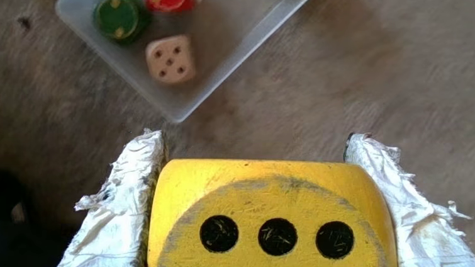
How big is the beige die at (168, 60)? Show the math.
Real size ≈ 5.3 cm
Edges: (147, 65), (192, 56)
Size in pixels = √((192 − 147)² + (65 − 56)²) = 46 px
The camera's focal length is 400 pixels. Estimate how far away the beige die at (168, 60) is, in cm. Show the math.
Distance = focal length × real size ÷ size in pixels = 400 × 5.3 ÷ 46 = 46.1 cm
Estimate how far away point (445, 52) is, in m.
0.503
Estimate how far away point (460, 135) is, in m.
0.544
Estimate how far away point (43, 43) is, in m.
0.512
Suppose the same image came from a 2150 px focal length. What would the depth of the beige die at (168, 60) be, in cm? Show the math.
Distance = focal length × real size ÷ size in pixels = 2150 × 5.3 ÷ 46 = 247.7 cm
